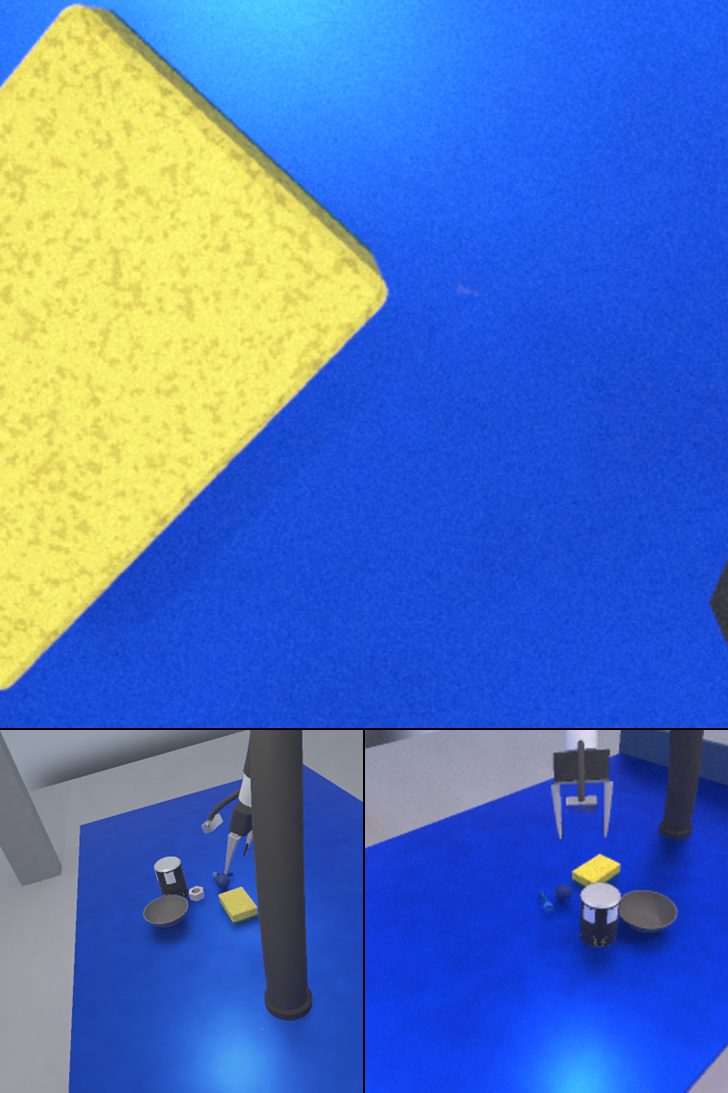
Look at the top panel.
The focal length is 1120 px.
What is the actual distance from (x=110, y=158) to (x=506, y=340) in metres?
0.083

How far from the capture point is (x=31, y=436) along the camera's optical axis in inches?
7.19

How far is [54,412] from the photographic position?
0.596ft

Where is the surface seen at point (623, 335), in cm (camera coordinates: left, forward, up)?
(-4.8, 21.6, 0.5)

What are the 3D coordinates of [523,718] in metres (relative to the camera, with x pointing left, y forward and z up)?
(-0.033, 0.238, -0.075)

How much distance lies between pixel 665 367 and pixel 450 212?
5.1 cm

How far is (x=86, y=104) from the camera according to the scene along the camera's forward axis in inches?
6.63

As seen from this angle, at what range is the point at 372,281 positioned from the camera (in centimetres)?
18.0

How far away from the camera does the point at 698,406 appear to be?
22.1 cm

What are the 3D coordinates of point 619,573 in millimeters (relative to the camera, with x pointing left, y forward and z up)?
(-51, 230, -42)

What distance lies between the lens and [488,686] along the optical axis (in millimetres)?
236

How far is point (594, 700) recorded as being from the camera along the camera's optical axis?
9.37 inches

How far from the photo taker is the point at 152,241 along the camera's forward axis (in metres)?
0.175

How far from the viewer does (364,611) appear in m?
0.229
